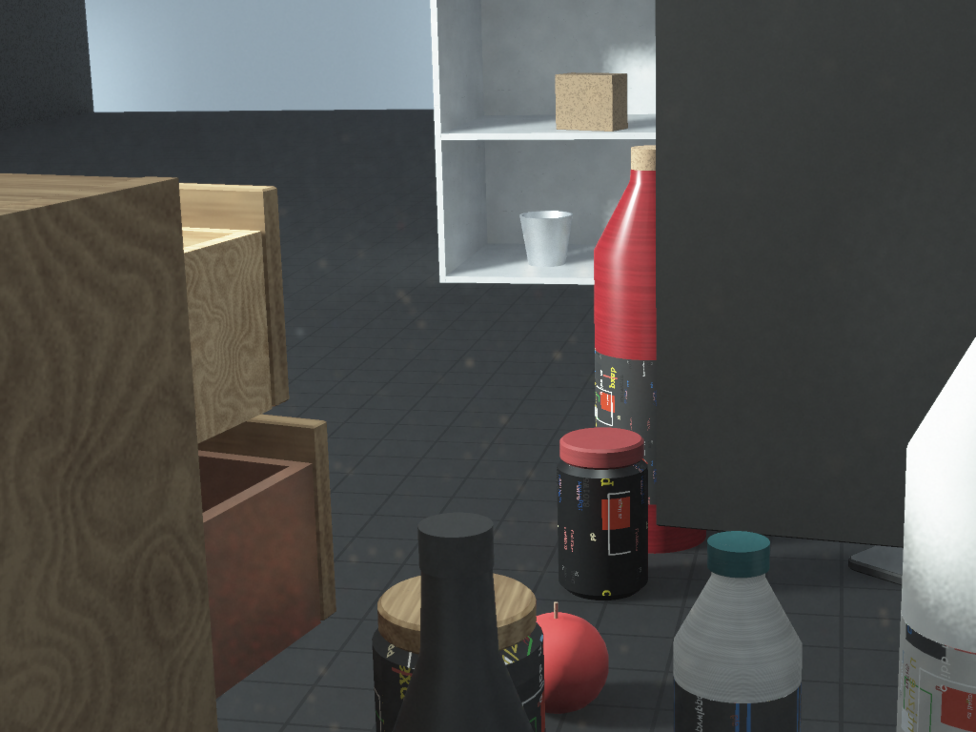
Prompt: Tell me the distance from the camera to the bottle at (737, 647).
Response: 766 mm

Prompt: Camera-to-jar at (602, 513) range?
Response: 1147 mm

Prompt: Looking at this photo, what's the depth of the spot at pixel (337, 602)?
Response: 1178 mm

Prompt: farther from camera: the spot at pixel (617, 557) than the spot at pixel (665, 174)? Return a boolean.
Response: true

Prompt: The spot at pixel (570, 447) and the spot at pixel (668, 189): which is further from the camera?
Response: the spot at pixel (570, 447)

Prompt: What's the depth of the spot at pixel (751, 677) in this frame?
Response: 764 mm

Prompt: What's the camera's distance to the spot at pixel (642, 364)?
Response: 1225 mm

